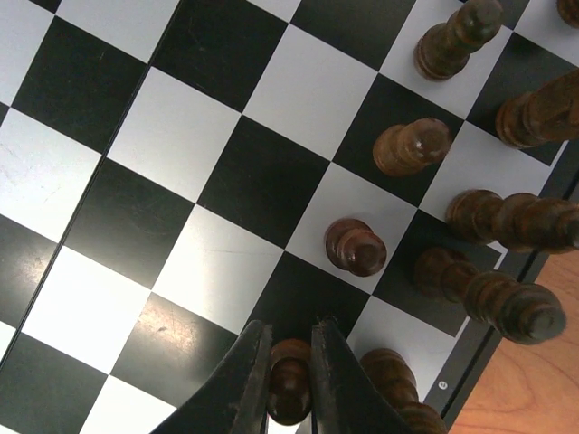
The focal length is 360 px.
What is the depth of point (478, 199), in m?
0.103
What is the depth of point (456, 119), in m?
0.112
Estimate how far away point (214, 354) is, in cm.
11.5
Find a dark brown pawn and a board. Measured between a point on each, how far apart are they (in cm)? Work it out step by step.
Dark brown pawn: pixel (443, 51), depth ≈ 9.8 cm
Board: pixel (187, 139), depth ≈ 11.0 cm
Difference in the image plane ≈ 7.8 cm
Depth difference = 11.0 - 9.8 = 1.2 cm
Straight-line distance = √(difference in the image plane² + depth difference²) = √(7.8² + 1.2²) = 7.9 cm
